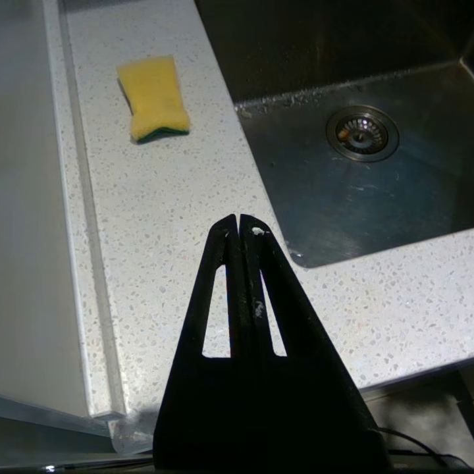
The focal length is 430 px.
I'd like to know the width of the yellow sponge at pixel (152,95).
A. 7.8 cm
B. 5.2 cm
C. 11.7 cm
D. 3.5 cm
B.
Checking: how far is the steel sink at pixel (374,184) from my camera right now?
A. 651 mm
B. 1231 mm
A.
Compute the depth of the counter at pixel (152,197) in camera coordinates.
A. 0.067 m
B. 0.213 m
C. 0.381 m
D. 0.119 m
C.
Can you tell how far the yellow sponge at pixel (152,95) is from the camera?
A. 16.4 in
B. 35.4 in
A.
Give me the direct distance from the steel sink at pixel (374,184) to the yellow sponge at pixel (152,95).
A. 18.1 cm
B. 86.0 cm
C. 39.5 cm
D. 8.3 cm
C.
